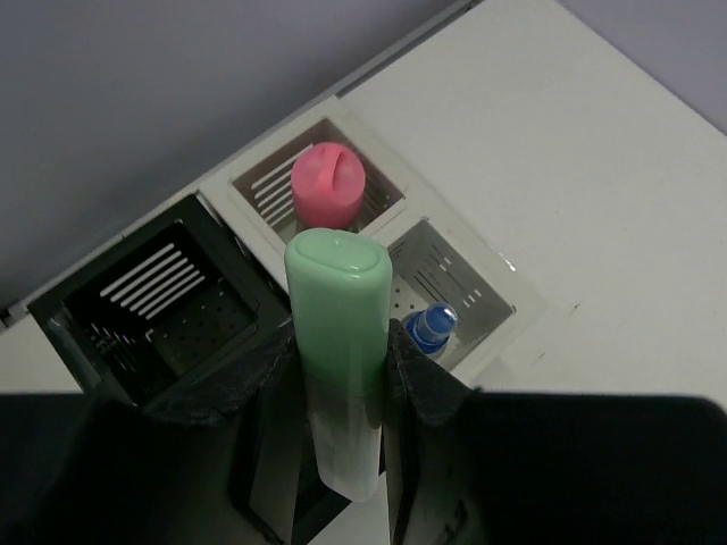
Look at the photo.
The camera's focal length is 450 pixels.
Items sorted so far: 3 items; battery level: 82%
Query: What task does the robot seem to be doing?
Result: Sorting items into bins
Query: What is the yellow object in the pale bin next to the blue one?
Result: There is no yellow object there; the object in the neighbouring compartment is pink.
Query: Checking: how far is the blue-capped bottle located at 431,328 from my camera right now? Roughly is fine.
Result: approximately 9 inches
Query: Determine the distance from the blue-capped bottle located at 431,328 to the pink-capped tube located at 329,186. Roughly is fine.
Result: approximately 4 inches
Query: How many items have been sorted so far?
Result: So far, 3 items have been sorted.
Query: Given 4.3 inches, is the organizer located at 500,329 nearer the camera than that? True or false?
Result: false
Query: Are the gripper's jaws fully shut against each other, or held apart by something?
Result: The gripper is closed around an object, which keeps its jaws slightly apart.
Query: In terms of distance from the camera, does the pink-capped tube located at 329,186 exceed the green highlighter located at 336,342? True or false?
Result: true
